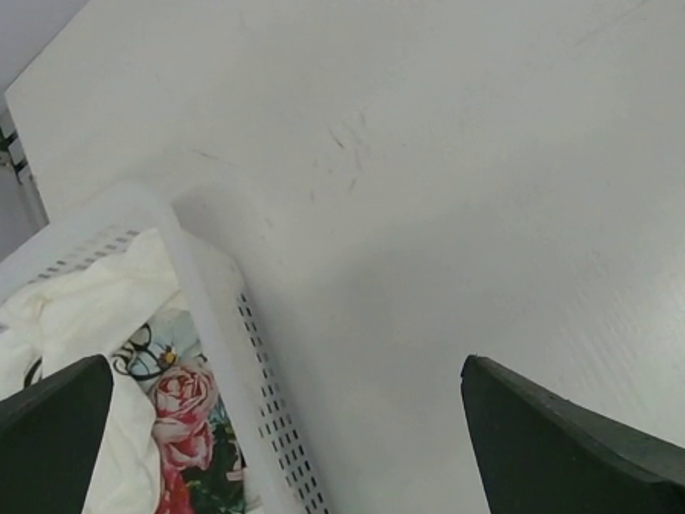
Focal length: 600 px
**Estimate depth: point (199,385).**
That's 14.1 in.

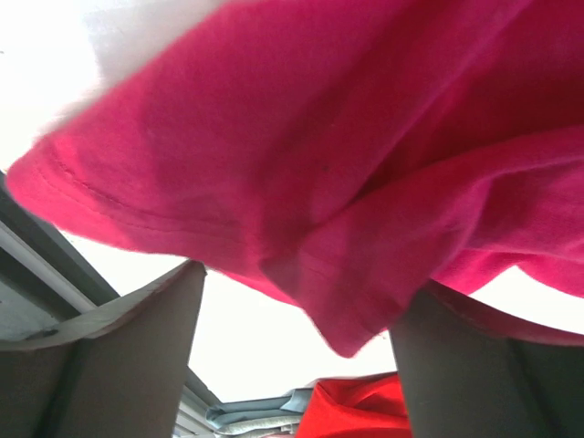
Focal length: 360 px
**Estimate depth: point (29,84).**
That's 3.3 in.

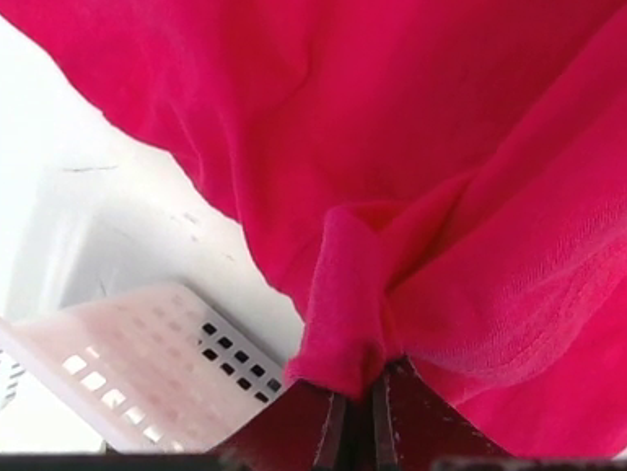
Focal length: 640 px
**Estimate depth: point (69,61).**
That's 12.1 in.

